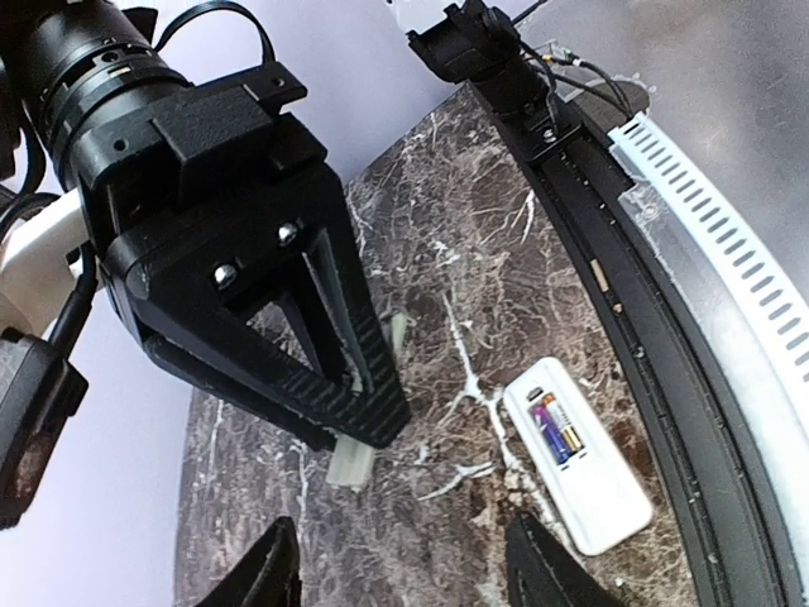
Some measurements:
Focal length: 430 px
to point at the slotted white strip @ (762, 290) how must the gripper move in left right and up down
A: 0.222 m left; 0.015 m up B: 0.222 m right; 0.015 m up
B

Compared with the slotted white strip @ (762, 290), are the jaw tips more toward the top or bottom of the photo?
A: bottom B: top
A

